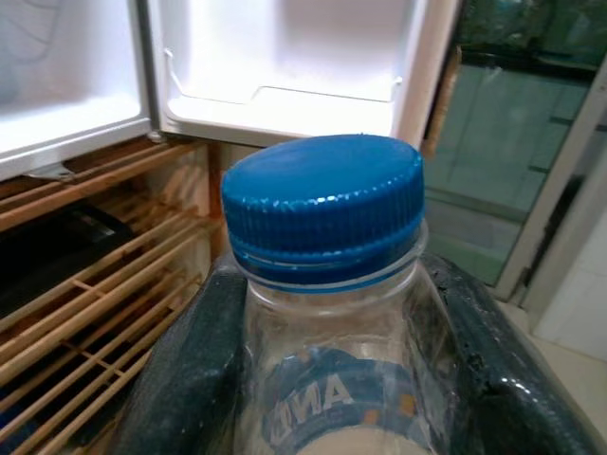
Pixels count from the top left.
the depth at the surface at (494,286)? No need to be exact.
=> It's 149 centimetres away.
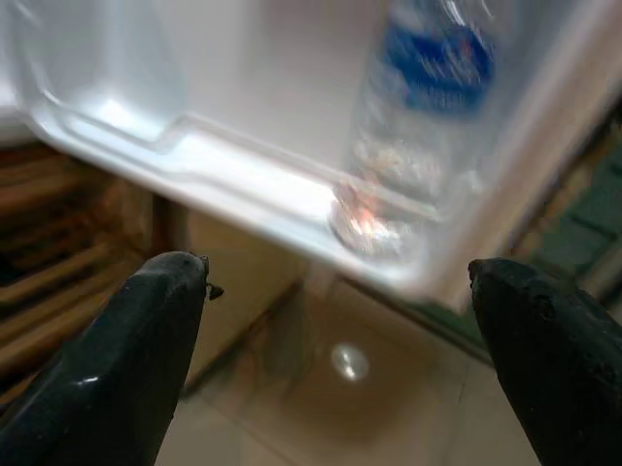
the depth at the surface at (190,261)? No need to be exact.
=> It's 9 centimetres away.
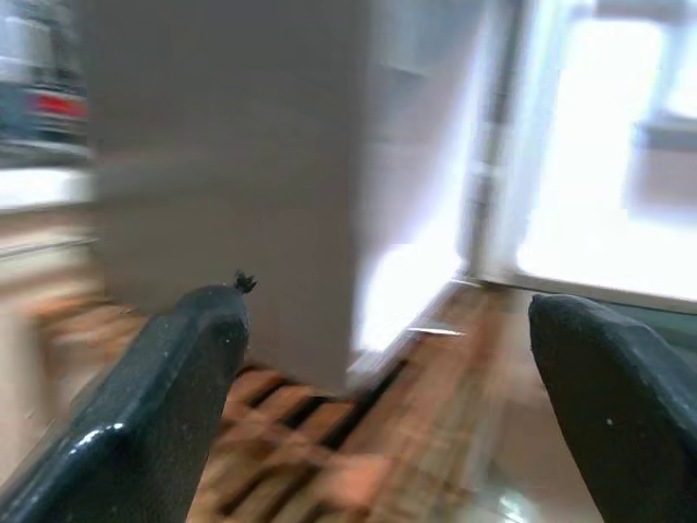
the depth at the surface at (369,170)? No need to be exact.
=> It's 40 centimetres away.
